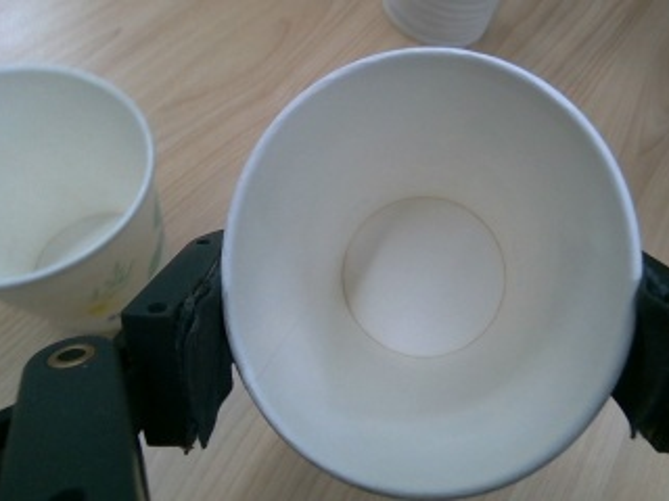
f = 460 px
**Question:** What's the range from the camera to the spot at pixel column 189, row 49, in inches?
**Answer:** I'd estimate 10.2 in.

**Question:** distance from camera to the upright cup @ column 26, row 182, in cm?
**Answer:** The upright cup @ column 26, row 182 sits about 17.3 cm away.

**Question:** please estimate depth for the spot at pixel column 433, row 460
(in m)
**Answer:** I'd say 0.079 m.

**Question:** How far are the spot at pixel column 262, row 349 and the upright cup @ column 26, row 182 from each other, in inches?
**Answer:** It's about 5.5 in.

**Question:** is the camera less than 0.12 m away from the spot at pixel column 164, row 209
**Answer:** no

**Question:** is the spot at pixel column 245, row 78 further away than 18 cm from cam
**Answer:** yes

